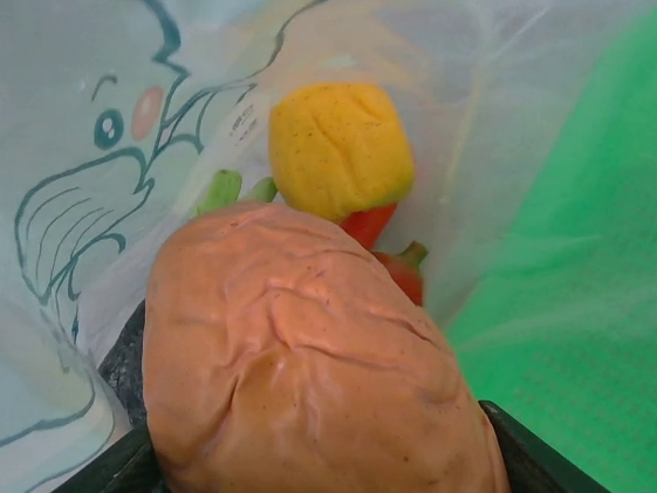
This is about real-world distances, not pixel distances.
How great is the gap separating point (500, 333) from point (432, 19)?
9.20 inches

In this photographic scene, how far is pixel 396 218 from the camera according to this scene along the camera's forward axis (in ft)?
0.987

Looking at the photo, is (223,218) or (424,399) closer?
(424,399)

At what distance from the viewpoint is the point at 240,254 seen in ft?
0.298

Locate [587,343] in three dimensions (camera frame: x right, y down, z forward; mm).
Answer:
(147, 55, 259)

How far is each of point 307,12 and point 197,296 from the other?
32.2 centimetres

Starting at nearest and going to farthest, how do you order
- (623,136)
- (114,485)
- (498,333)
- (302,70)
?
(114,485) → (498,333) → (623,136) → (302,70)

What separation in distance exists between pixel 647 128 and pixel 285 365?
316mm

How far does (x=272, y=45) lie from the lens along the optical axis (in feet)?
1.127

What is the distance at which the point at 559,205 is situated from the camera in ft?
0.941

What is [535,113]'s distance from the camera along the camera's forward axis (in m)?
0.308

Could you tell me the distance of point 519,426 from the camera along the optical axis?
0.078 metres

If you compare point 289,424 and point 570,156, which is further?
point 570,156

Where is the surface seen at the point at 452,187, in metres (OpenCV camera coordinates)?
(0.081, -0.038, 0.302)

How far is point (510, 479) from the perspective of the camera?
0.240 feet

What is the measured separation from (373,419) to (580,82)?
12.55 inches

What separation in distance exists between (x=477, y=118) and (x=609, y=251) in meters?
0.119

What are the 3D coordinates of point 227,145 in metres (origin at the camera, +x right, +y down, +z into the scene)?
(-0.074, -0.073, 0.335)

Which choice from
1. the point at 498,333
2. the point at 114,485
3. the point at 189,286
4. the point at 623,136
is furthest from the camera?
the point at 623,136

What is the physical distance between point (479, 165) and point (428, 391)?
0.831 ft

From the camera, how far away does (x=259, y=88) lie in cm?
34.0

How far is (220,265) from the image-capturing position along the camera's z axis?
0.089 meters

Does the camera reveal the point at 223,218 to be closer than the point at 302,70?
Yes
